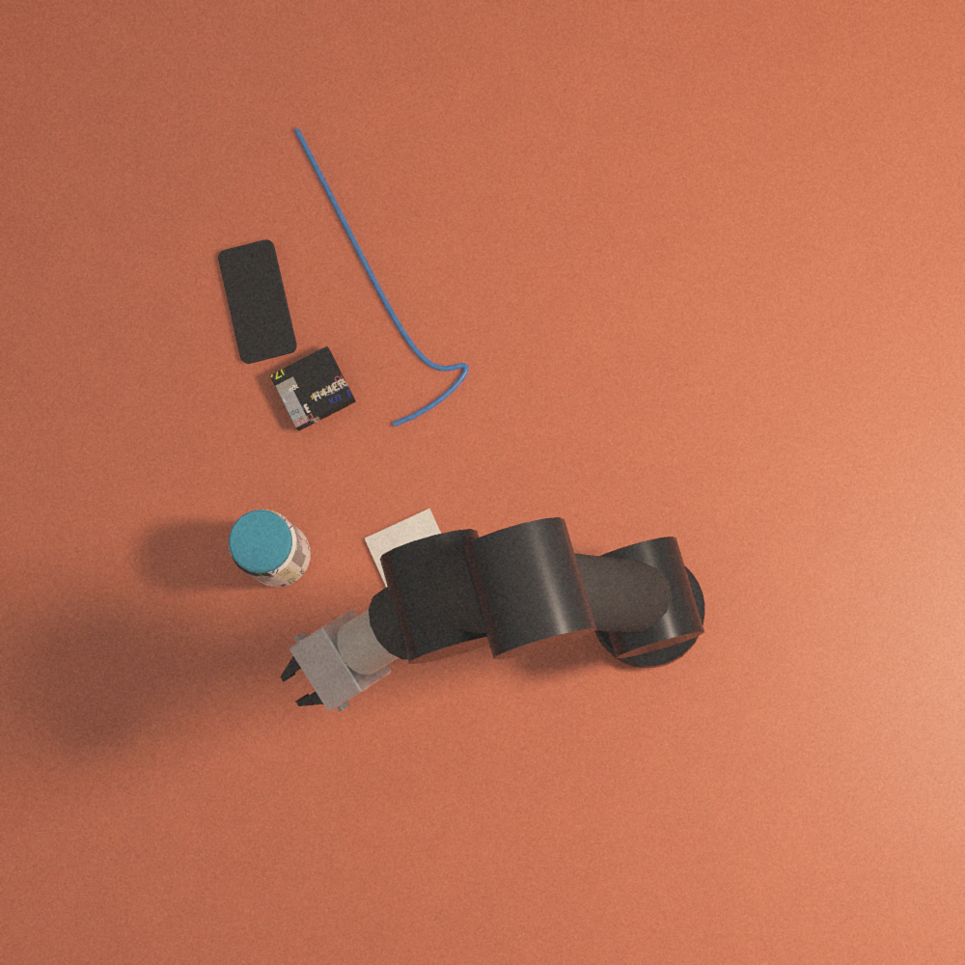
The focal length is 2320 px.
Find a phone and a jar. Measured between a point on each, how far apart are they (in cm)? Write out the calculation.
Phone: at (257, 301), depth ≈ 276.5 cm
Jar: at (269, 547), depth ≈ 259.3 cm
Offset in the image plane ≈ 29.0 cm
Depth offset = 276.5 - 259.3 = 17.2 cm
Total distance = √(offset in the image plane² + depth offset²) = √(29.0² + 17.2²) = 33.7 cm
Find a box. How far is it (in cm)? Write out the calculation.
Position in the image: (313, 388)
Edge pixels: (284, 403), (342, 374)
Size in the image = √((342 - 284)² + (403 - 374)²) = 65 px
Real size ≈ 7.6 cm
Depth = focal length × real size / size in the image = 2320 × 7.6 / 65 = 271.3 cm
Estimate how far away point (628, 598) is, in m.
2.340
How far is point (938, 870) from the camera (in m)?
2.605
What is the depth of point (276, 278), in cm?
276.7
